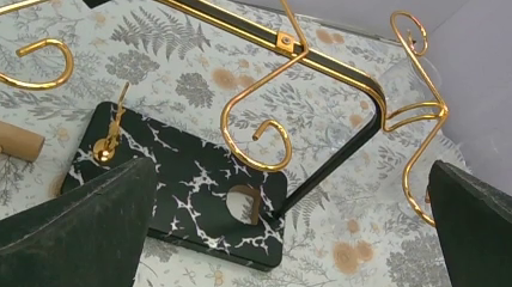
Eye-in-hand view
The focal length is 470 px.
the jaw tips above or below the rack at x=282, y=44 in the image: below
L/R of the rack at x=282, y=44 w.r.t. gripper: left
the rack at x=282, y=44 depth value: 0.374 meters
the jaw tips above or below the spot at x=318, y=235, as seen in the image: above
